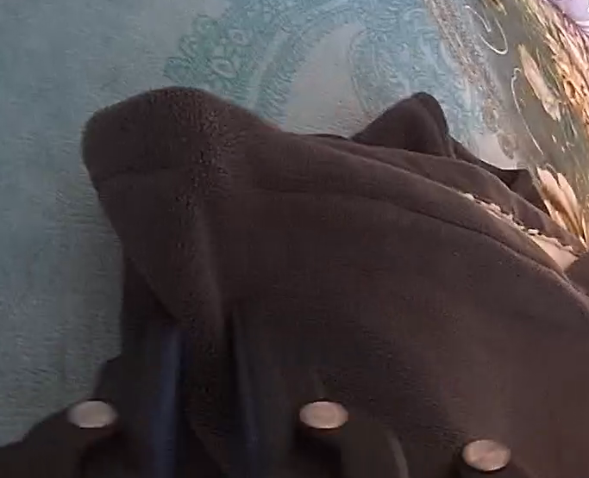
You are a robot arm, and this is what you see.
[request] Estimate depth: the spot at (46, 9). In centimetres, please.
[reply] 18.2 centimetres
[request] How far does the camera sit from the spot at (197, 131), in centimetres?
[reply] 12.8 centimetres
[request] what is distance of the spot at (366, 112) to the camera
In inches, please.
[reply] 11.8 inches
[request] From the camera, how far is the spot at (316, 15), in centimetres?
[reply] 29.9 centimetres
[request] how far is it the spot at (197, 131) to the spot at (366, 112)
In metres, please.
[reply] 0.189 metres
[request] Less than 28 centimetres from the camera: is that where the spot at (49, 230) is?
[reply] Yes
